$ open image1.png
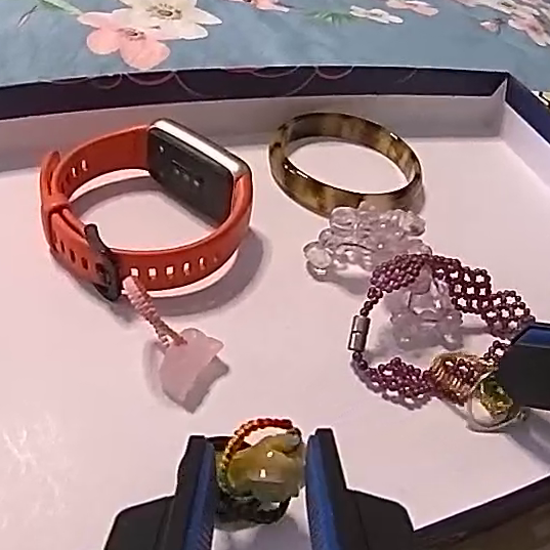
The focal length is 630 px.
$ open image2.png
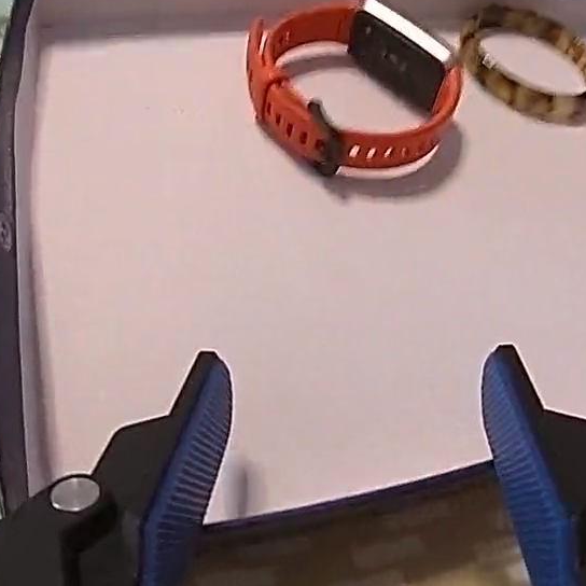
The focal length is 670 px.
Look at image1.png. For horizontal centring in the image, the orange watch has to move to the right.
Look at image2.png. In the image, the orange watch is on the right.
